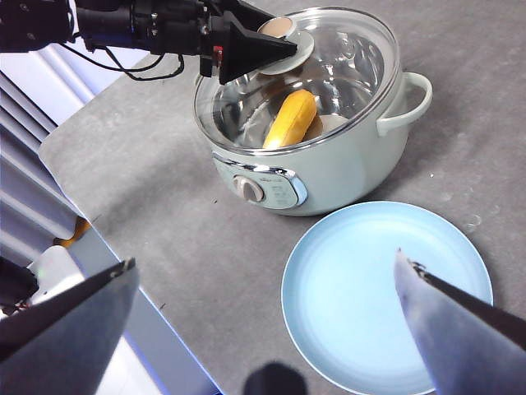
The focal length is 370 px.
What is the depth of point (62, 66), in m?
1.321
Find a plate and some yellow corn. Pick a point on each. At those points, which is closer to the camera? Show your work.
Plate: pixel (386, 288), depth ≈ 38.7 cm
Yellow corn: pixel (288, 119), depth ≈ 46.5 cm
Depths: 38.7 < 46.5
Answer: plate
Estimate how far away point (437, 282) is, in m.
0.112
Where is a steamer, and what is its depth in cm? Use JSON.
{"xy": [346, 164], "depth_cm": 38.5}
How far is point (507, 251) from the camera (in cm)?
37.4
